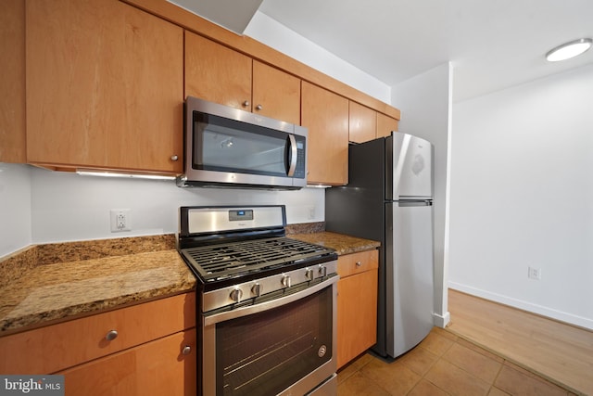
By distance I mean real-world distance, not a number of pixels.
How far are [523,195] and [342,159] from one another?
7.69 feet

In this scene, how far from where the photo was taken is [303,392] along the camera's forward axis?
115 centimetres

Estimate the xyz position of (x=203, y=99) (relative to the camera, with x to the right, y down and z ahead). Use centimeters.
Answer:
(-50, -53, 114)

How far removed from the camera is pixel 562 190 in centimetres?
224

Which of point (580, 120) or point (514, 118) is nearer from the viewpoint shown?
point (580, 120)

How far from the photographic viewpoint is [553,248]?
2287 millimetres

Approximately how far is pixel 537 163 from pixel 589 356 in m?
1.83

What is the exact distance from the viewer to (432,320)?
202 cm

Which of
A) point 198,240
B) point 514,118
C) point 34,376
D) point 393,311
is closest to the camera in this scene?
point 34,376

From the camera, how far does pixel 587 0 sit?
1.39m

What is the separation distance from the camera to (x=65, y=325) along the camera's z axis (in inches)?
26.2

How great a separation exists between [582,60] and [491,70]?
733 millimetres

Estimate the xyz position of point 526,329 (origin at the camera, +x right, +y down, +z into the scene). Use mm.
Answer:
(2257, 1290, 2082)

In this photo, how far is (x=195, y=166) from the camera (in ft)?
3.62

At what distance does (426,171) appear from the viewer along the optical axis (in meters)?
1.91

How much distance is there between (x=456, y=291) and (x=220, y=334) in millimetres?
3389

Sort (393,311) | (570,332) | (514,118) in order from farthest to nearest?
(514,118) > (570,332) > (393,311)

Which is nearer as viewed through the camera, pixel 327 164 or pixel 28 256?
pixel 28 256

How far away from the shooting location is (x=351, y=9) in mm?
1539

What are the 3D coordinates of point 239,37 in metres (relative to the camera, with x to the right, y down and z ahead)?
(-0.34, -0.96, 1.28)

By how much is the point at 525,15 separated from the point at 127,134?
270 cm

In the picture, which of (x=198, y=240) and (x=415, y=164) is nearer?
(x=198, y=240)

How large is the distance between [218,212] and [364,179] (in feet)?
3.94
